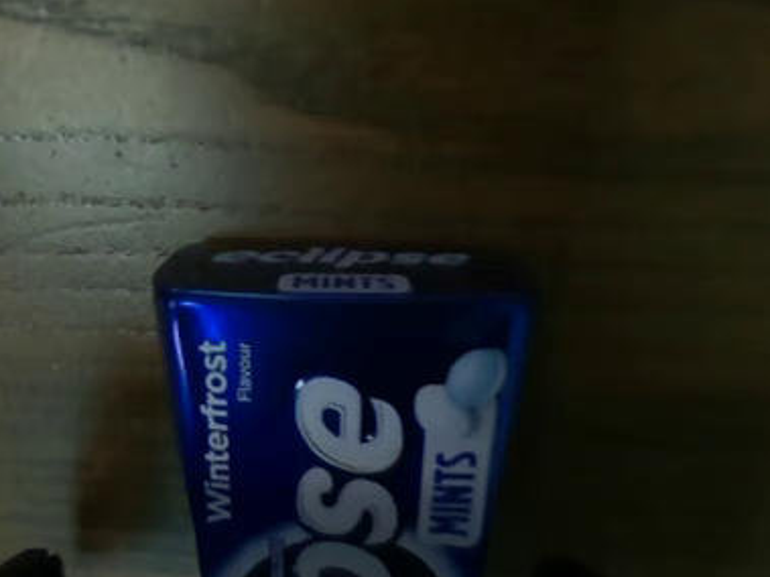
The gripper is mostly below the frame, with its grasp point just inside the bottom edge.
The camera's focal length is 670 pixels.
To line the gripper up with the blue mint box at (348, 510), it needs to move 0.2 in right.
